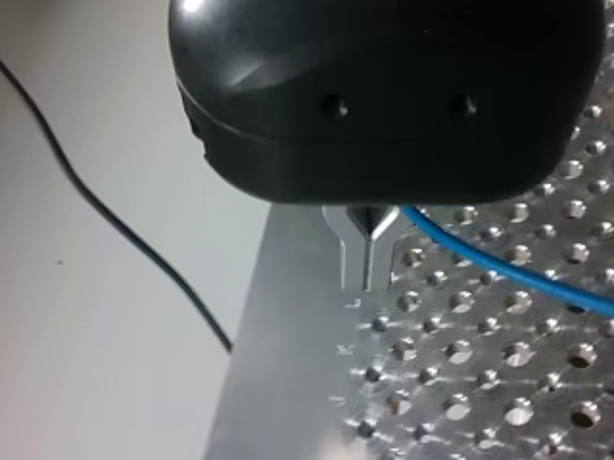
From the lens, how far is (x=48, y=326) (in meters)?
1.148

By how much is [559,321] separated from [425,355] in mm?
49

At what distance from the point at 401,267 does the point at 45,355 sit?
105.1cm

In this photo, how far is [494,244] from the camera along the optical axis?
0.751 ft

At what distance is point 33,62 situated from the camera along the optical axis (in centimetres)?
169.9

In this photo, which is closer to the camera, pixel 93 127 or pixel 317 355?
pixel 317 355

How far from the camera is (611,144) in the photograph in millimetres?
236

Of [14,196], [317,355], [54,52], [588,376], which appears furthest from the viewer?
[54,52]

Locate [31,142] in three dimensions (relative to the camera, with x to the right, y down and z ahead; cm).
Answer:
(-69.5, -22.0, 150.8)

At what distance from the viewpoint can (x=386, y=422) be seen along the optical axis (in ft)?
0.666

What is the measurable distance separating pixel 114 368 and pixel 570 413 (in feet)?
3.162

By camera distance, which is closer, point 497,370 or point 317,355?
point 497,370

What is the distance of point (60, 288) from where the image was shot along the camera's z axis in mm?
1195

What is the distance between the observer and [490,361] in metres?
0.203

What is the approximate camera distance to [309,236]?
10.30 inches

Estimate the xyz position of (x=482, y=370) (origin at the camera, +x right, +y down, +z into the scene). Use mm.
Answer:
(62, 50, 202)

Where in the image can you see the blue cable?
(563, 292)

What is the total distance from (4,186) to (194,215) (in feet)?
2.028
